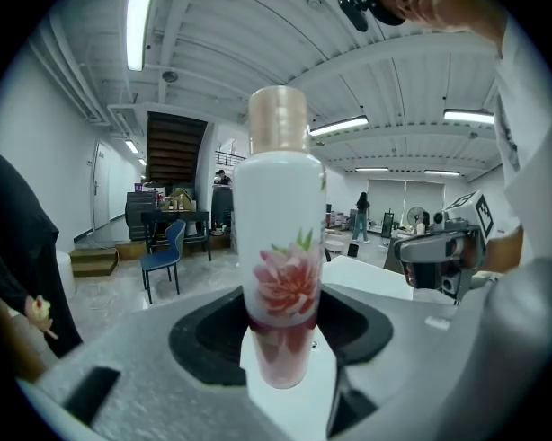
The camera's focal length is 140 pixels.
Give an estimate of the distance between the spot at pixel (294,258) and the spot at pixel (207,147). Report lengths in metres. 3.52
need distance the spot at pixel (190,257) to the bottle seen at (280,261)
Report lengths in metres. 2.73
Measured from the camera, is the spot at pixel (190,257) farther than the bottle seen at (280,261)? Yep.
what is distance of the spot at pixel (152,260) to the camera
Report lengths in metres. 1.10
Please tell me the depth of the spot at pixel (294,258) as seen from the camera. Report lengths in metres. 0.05
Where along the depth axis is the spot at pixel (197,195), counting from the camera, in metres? 3.23
